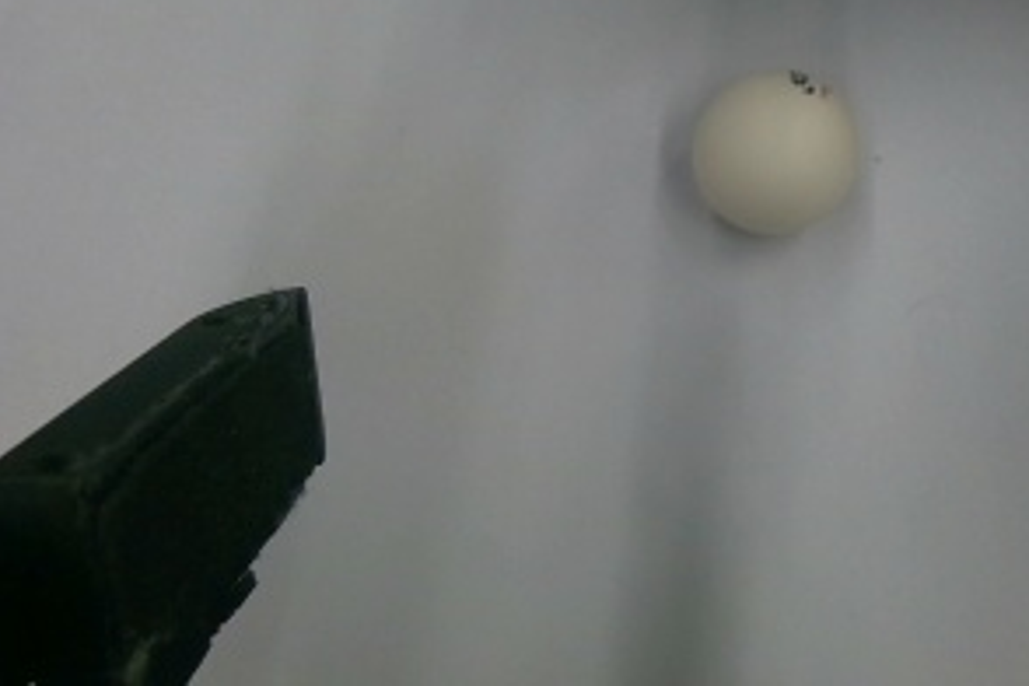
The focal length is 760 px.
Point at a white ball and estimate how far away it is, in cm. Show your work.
Location: (775, 134)
Edge pixels: (694, 152), (855, 152)
Apparent size = 855 − 694 = 161 px
Real size ≈ 3.8 cm
Distance = focal length × real size ÷ apparent size = 760 × 3.8 ÷ 161 = 17.9 cm
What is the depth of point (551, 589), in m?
0.176
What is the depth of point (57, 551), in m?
0.050
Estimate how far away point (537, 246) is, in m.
0.208
